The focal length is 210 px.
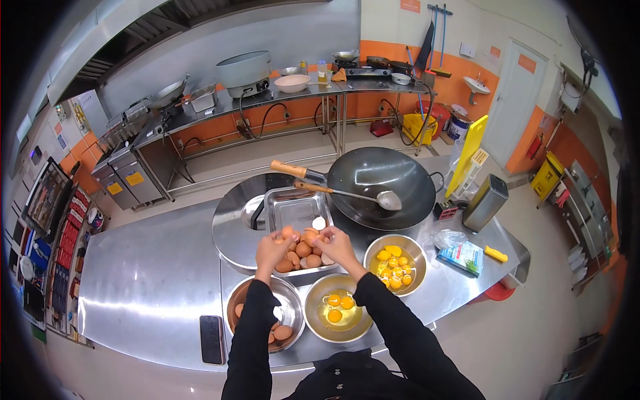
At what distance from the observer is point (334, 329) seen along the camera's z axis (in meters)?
0.504

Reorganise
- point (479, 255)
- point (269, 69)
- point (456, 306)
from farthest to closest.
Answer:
point (269, 69)
point (479, 255)
point (456, 306)

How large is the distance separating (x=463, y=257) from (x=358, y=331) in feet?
1.495

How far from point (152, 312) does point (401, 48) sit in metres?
3.035

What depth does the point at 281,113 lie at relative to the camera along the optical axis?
221.2 cm

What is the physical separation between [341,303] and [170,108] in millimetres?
2120

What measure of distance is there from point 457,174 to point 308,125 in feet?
6.980

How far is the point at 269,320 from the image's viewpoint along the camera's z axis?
394 millimetres

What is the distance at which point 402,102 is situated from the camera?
252.0 centimetres

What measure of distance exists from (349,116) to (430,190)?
7.604 ft

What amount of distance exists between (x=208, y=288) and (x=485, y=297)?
1.342 metres

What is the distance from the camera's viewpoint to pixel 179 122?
5.194ft

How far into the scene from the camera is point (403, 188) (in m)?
0.761

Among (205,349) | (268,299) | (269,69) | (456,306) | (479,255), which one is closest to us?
(268,299)

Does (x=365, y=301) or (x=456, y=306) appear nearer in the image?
(x=365, y=301)

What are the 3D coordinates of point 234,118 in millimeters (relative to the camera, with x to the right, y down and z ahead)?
(-1040, -1085, 2192)

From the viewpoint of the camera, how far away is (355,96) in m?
2.330

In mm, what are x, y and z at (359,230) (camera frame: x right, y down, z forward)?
(137, 79, 701)

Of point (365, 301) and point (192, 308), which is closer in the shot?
point (365, 301)

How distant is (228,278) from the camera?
2.051 feet

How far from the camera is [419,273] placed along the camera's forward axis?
548 millimetres

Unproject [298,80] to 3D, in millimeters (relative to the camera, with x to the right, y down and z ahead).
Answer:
(-179, -1056, 1480)

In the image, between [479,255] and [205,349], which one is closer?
[205,349]
